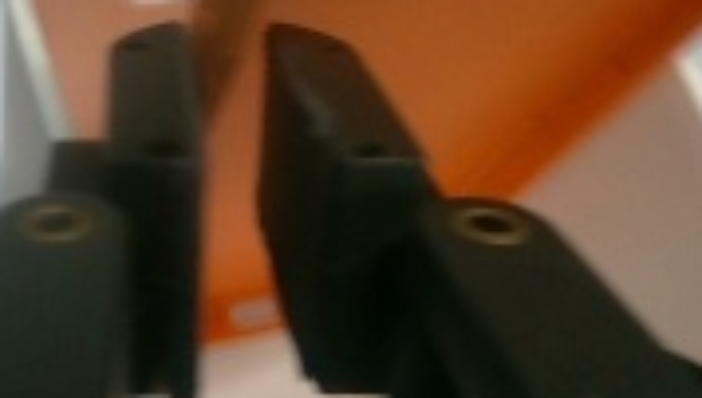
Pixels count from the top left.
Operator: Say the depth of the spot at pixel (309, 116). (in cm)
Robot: 9.2 cm
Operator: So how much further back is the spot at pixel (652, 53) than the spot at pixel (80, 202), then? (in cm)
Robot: 5.9 cm
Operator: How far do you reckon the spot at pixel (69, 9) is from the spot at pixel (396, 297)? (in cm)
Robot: 8.3 cm
